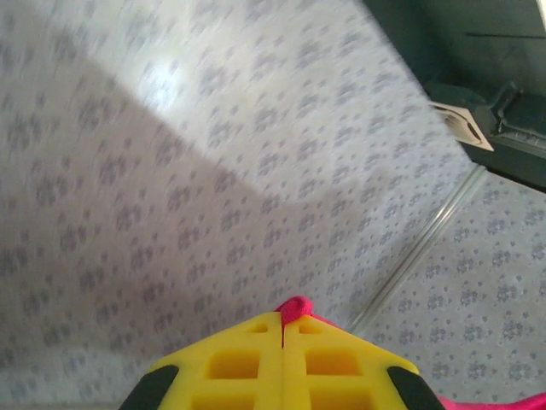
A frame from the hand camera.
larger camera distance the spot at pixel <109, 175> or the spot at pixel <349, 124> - the spot at pixel <349, 124>
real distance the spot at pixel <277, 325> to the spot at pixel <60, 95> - 18.8 inches
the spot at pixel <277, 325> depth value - 3.2 inches
